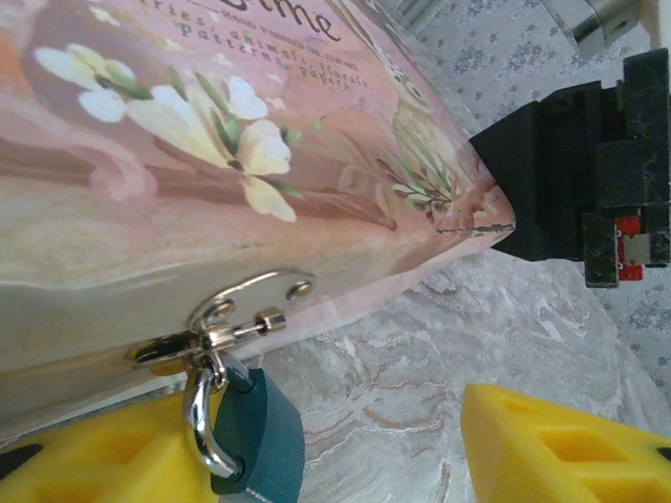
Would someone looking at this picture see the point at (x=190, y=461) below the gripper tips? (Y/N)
Y
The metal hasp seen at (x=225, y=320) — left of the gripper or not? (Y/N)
Y
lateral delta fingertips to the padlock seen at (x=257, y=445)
Left 1.6 cm
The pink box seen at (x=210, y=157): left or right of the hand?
Left
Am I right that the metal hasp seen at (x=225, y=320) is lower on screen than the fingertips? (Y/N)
N
